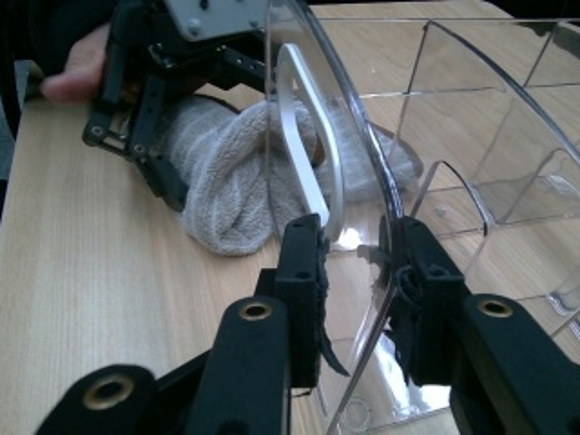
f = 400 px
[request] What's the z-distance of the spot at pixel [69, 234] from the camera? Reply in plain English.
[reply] Roughly 9.8 in from the viewpoint.
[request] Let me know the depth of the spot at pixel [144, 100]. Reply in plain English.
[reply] Somewhere near 9.6 in.
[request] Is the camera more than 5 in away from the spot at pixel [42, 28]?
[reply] yes
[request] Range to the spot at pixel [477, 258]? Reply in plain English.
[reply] Looks like 9.8 in.
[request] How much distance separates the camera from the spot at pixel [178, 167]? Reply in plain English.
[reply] 10.2 in from the camera.
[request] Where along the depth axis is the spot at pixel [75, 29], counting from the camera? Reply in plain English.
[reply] I'd estimate 10.5 in.
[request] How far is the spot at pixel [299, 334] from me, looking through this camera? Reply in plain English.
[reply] It's 3.0 in away.
